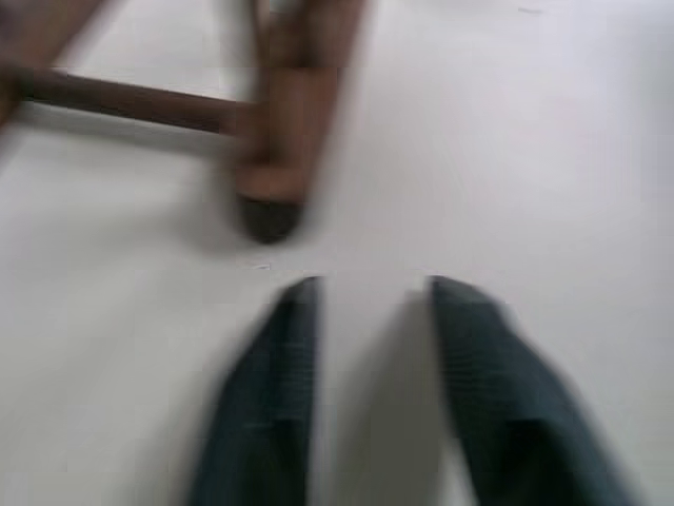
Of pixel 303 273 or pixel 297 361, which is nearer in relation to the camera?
pixel 297 361

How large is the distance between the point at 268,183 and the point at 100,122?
66 mm

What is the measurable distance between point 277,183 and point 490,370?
0.065m

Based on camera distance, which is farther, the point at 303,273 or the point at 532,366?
the point at 303,273

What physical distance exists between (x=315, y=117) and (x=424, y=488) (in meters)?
0.093

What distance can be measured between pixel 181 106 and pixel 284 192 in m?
0.042

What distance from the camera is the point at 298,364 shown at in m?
0.070

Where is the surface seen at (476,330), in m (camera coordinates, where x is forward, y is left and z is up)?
(0.074, -0.025, -0.014)

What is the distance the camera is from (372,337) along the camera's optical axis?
0.099 m

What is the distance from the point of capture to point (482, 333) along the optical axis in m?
0.074

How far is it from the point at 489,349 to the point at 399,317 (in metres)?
0.034

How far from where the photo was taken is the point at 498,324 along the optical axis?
75mm

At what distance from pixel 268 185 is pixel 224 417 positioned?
58mm

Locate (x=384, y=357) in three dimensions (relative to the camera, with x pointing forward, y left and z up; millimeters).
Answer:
(97, -11, -24)

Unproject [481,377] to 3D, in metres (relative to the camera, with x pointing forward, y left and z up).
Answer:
(0.068, -0.024, -0.020)

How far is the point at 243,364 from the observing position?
0.070m

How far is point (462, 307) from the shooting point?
8.0cm

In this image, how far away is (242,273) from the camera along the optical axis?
106mm

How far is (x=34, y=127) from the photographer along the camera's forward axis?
127mm

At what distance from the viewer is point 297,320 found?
0.253 ft

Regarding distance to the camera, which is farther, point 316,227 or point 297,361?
point 316,227
